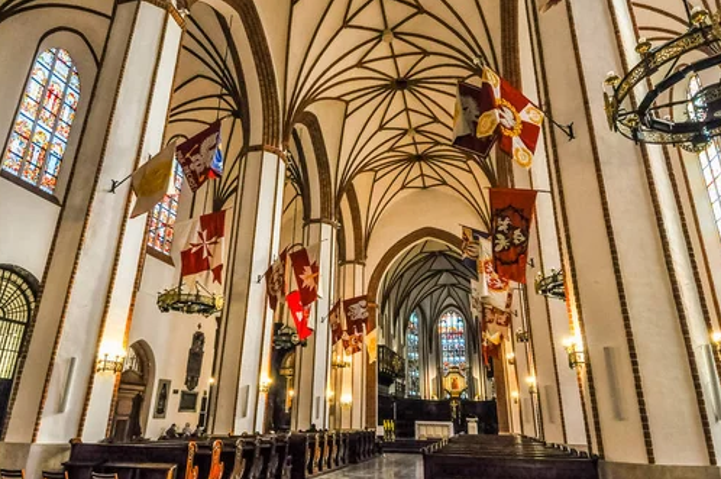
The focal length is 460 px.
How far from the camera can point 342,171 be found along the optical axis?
762 inches

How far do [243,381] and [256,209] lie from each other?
454 centimetres

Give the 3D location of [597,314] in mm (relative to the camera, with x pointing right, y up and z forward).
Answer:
(2957, -945, 5765)

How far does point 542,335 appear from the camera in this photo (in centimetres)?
1085

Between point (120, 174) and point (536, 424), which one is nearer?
point (120, 174)

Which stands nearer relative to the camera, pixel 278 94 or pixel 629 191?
pixel 629 191

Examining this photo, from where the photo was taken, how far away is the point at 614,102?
187 inches

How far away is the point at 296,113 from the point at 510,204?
874 centimetres

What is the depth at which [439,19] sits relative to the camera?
1437 cm

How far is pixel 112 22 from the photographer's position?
8366 millimetres

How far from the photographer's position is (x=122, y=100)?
7745 mm

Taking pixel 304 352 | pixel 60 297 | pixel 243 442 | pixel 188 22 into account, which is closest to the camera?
pixel 60 297

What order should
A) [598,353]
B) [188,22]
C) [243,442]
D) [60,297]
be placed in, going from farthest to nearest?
[188,22]
[243,442]
[60,297]
[598,353]

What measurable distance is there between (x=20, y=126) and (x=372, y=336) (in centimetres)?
1406

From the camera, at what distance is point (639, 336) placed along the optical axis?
527 centimetres

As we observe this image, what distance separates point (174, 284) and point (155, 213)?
2.79 m

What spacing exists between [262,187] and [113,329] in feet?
21.6

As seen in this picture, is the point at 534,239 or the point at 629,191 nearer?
the point at 629,191

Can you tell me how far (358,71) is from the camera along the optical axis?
16690 mm

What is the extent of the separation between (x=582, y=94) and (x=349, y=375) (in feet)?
56.1

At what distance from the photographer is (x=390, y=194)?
80.6 feet

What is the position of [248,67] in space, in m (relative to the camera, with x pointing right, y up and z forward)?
(-3.28, 5.01, 13.43)

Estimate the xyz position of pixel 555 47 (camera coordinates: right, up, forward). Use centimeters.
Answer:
(301, 298, 720)
